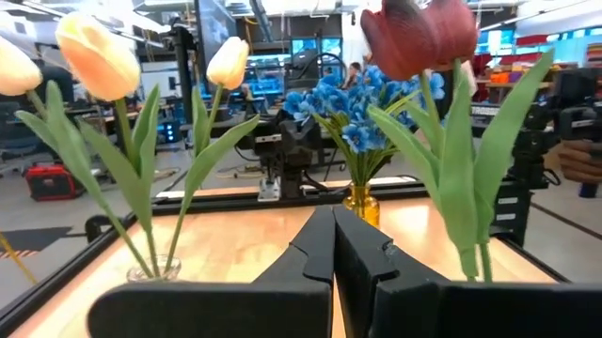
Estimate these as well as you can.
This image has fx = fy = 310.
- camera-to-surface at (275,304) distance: 0.035 metres
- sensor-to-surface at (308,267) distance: 0.064 metres
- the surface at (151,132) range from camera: 0.214 metres
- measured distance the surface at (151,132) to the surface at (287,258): 0.185 metres
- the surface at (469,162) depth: 0.150 metres
